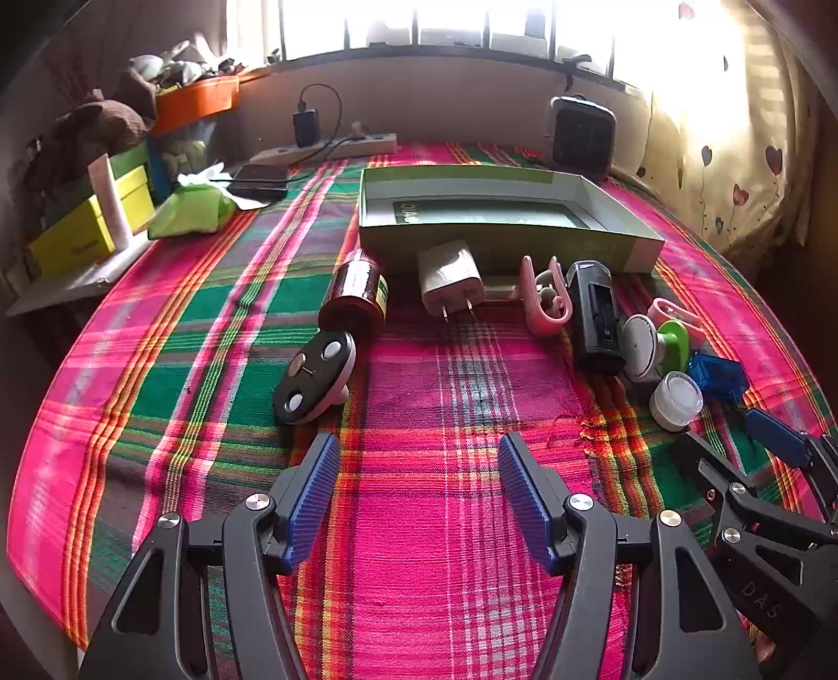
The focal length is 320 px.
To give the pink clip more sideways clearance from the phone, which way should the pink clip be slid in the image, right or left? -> right
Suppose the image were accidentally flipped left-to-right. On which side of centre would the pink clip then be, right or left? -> left
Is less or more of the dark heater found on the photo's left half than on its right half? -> less
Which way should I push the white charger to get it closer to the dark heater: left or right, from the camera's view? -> right
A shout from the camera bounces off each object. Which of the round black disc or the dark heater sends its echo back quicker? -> the round black disc
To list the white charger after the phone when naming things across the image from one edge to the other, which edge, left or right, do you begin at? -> left
